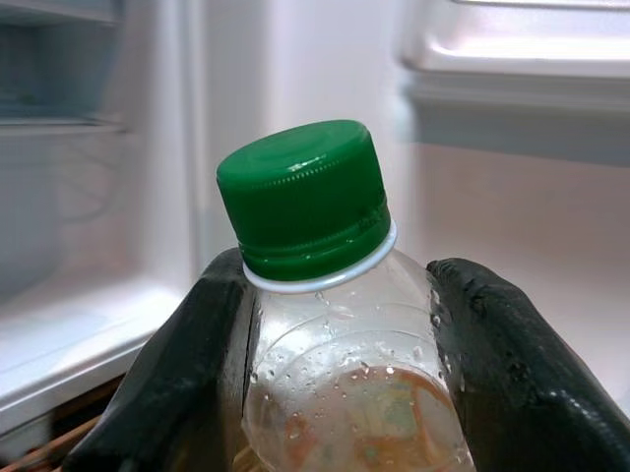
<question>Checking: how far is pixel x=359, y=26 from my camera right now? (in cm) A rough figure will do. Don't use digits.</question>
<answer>thirty-one centimetres</answer>
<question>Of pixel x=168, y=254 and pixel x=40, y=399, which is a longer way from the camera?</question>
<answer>pixel x=168, y=254</answer>
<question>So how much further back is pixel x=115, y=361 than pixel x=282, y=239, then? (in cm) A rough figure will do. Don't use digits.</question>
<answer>thirty-two centimetres</answer>
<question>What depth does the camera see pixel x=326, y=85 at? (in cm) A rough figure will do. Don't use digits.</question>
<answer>thirty-three centimetres</answer>
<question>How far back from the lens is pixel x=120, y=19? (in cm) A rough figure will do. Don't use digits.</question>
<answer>thirty-eight centimetres</answer>
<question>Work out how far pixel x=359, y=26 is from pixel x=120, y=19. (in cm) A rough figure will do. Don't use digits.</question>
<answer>twenty-four centimetres</answer>
